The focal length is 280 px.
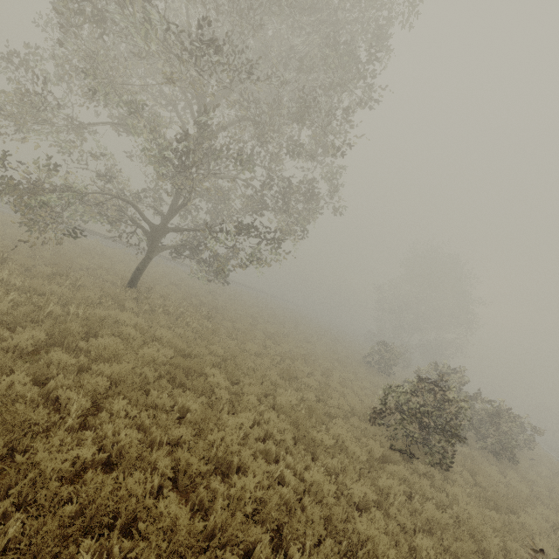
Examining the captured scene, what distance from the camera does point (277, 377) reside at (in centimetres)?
1044

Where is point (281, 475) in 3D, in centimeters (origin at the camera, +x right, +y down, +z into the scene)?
(5, 415, 592)

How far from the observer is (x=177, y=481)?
15.5ft

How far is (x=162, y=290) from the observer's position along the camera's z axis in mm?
16250

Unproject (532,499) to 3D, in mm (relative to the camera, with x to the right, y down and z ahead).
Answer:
(9344, 8117, 10328)

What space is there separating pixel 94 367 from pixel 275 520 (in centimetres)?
488

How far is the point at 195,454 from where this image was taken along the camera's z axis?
16.9ft

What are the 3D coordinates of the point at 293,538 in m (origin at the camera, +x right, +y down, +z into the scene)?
(0.21, 4.04, 4.36)

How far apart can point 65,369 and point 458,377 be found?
19.5 metres

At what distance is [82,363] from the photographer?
6426mm

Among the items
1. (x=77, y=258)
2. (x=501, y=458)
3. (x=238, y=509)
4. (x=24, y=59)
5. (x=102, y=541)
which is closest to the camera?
(x=102, y=541)

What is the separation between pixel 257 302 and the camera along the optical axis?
107 feet

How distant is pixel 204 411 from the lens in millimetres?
6242

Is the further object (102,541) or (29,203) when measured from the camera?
(29,203)

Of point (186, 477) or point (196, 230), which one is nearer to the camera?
point (186, 477)

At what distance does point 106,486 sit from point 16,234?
15.8 metres

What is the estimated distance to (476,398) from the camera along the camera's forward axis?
15055 mm

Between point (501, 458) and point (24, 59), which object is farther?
point (501, 458)

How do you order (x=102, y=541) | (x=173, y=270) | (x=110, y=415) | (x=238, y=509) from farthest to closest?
1. (x=173, y=270)
2. (x=110, y=415)
3. (x=238, y=509)
4. (x=102, y=541)

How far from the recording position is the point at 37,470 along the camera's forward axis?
11.2 feet

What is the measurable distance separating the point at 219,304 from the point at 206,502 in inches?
678
